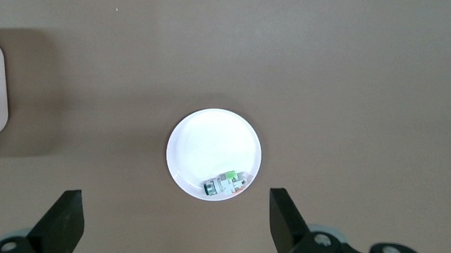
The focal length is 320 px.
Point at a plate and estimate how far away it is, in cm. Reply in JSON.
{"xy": [214, 142], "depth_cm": 63.1}
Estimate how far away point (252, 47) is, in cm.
61.9
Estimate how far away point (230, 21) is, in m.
0.62
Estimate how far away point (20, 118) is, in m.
0.64
